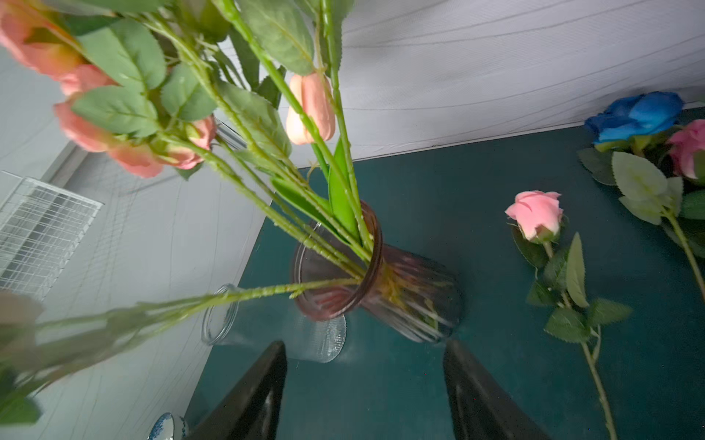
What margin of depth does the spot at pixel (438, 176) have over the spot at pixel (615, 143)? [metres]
0.162 metres.

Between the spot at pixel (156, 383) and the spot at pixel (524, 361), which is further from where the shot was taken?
The spot at pixel (156, 383).

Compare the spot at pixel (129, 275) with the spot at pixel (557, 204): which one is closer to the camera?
The spot at pixel (557, 204).

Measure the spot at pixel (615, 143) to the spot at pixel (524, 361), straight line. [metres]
0.247 metres.

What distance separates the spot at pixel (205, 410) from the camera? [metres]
0.545 metres.

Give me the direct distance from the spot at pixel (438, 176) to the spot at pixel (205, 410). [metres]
0.682 metres.

